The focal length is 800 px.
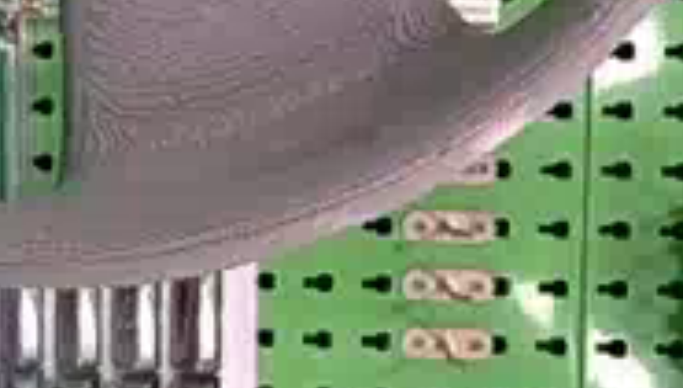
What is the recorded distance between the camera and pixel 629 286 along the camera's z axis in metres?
0.684

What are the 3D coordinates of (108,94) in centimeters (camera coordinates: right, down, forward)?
(-4.7, -2.0, 15.6)

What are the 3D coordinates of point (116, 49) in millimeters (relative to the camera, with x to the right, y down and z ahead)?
(-45, -28, 154)

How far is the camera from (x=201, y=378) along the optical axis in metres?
0.529

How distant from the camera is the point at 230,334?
1.752 ft

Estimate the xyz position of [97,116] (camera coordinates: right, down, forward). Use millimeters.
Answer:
(-49, -16, 156)

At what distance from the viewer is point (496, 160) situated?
68.3 centimetres

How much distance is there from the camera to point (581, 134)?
68.0 centimetres

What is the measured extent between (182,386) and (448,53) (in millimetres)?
423

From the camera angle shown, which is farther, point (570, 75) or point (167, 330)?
point (167, 330)

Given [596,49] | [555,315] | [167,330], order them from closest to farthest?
[596,49] < [167,330] < [555,315]

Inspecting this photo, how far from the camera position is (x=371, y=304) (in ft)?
2.244

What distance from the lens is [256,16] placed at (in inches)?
6.12

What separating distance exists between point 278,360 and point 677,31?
430mm

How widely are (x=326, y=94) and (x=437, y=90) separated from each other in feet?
0.075

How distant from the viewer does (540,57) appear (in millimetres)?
138

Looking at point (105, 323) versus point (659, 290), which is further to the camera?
point (659, 290)

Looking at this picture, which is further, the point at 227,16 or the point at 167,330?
the point at 167,330

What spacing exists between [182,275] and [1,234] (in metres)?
0.032

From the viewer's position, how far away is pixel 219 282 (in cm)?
52.9

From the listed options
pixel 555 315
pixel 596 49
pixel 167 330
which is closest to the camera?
pixel 596 49

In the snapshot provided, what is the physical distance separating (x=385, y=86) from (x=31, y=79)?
599mm

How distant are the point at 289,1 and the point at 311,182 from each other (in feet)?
0.130
